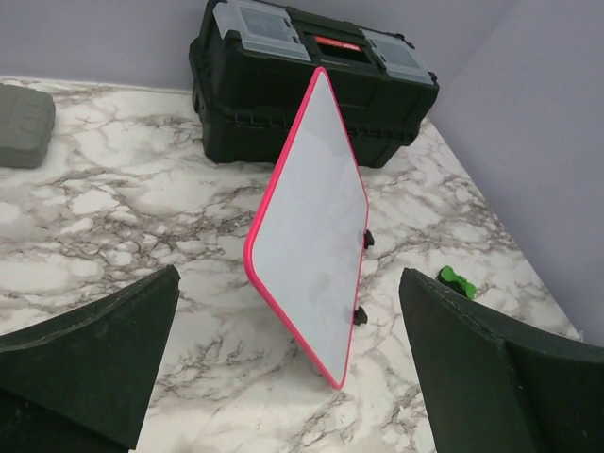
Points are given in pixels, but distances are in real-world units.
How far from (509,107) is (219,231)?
2.407ft

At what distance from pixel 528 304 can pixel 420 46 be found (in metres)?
0.603

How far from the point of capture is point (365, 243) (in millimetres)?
645

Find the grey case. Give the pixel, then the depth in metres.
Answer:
[19,124], 0.482 metres

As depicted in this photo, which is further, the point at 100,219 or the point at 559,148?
the point at 559,148

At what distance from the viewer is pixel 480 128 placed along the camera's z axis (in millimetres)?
923

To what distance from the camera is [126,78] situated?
0.659 meters

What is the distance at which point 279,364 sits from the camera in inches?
18.89

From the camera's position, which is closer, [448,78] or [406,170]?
[406,170]

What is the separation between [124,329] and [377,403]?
0.471 meters

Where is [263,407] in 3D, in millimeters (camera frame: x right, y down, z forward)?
(-49, 212, 443)

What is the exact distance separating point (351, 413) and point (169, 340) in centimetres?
25.1

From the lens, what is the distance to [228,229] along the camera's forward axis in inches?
22.46

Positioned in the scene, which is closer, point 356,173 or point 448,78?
point 356,173

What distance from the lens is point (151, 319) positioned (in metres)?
0.124

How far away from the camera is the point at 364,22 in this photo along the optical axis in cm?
72.4

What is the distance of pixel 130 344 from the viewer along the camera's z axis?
11.0cm

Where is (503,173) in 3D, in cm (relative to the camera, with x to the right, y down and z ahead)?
(47.9, -13.9, 88.3)
